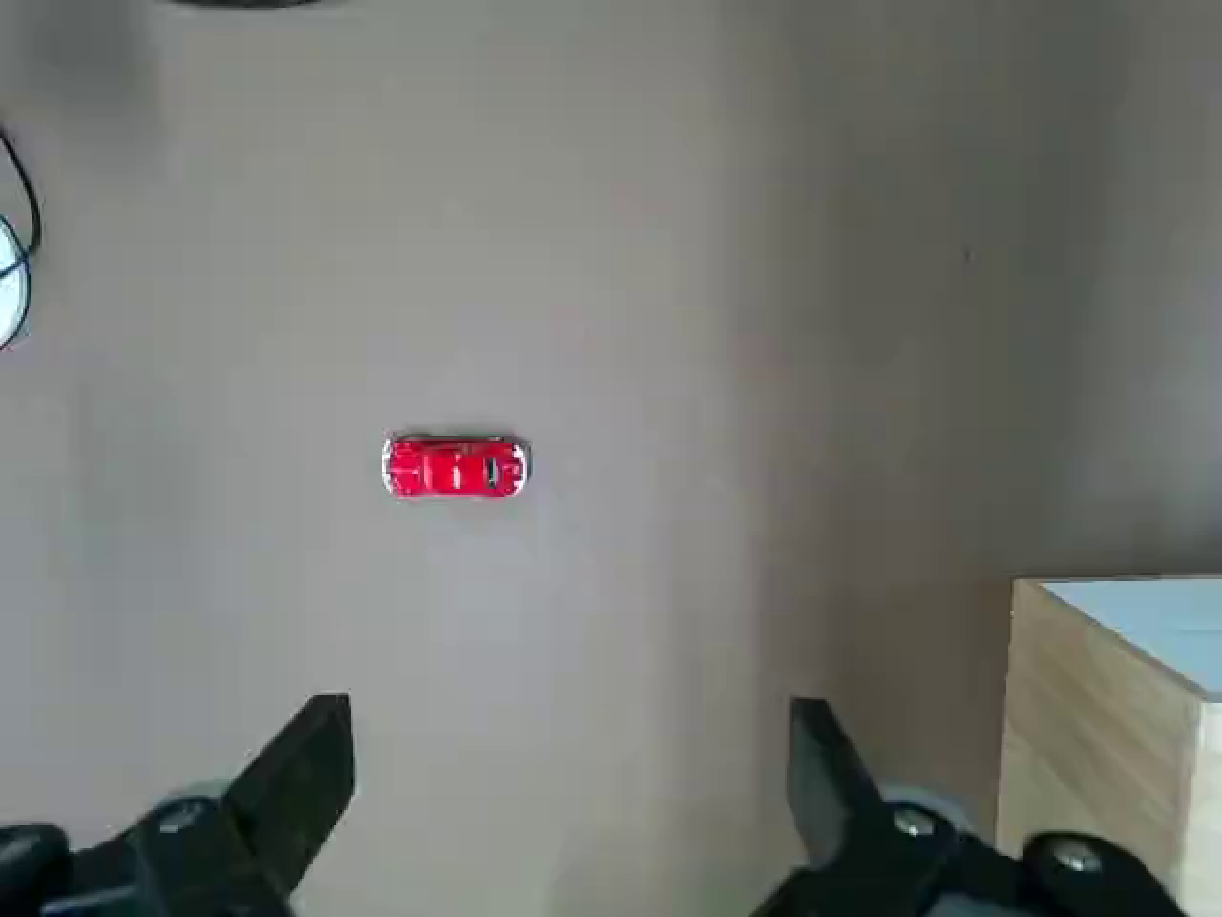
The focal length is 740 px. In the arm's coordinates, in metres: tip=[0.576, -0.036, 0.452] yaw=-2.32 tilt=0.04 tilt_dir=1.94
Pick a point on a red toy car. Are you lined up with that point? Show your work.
Red toy car: pixel (457, 467)
Where the gripper would land: (622, 443)
Gap right in the picture ≈ -0.129 m
Gap up in the picture ≈ -0.014 m
Picture right, in the arm's axes = (cos(yaw), sin(yaw)) = (cos(-2.32), sin(-2.32)) = (-0.681, -0.732)
Picture up, in the arm's axes = (-sin(yaw), cos(yaw)) = (0.732, -0.681)
Move = gap right · picture right + gap up · picture up = -0.129 · (-0.681, -0.732) + (-0.014) · (0.732, -0.681) = (0.078, 0.104) m
Goal = tip + move = (0.576, -0.036) + (0.078, 0.104) = (0.654, 0.068) m
Length of the move = √(0.078² + 0.104²) = 0.130 m
Lined up (within 0.02 m)? 0.130 ≥ 0.02, so no
